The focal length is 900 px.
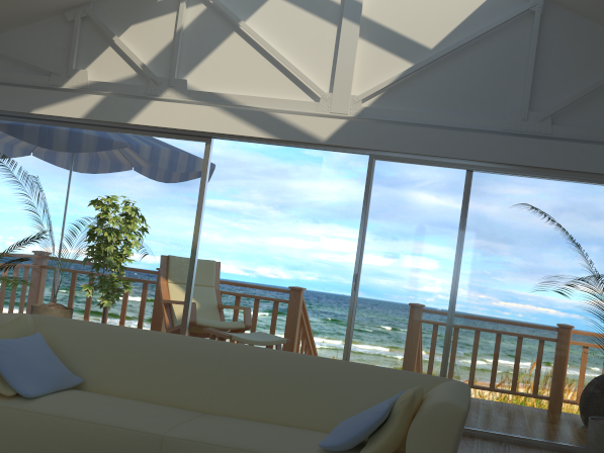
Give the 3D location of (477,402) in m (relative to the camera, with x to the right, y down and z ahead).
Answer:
(1.28, 1.29, 6.51)

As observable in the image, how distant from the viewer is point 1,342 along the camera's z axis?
4064 mm

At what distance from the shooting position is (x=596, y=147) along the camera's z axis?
6370mm

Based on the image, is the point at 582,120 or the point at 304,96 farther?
the point at 304,96

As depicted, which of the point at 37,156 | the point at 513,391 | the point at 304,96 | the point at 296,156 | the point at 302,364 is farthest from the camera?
the point at 296,156

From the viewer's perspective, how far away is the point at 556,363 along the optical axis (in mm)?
6408

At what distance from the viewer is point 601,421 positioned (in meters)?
5.52

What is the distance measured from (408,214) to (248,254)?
6.97 m

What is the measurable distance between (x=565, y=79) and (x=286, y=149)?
7.31 metres

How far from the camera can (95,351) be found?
453 centimetres

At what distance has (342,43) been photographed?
270 inches

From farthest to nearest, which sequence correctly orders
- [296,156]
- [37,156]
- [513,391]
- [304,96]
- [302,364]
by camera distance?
1. [296,156]
2. [37,156]
3. [304,96]
4. [513,391]
5. [302,364]

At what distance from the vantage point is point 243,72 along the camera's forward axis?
278 inches

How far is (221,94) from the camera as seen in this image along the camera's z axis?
7045 mm

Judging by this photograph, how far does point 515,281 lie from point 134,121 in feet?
10.5

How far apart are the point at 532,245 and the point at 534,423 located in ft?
4.21

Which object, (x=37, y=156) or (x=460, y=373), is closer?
(x=460, y=373)

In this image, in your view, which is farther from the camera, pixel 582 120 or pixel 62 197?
pixel 62 197

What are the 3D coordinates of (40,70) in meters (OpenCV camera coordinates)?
(-2.15, -1.29, 7.45)

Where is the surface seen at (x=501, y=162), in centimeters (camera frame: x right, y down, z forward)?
(145, -47, 651)

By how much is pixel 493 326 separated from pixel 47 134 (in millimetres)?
3900

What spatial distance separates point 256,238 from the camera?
1347cm

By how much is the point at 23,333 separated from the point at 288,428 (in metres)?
1.40
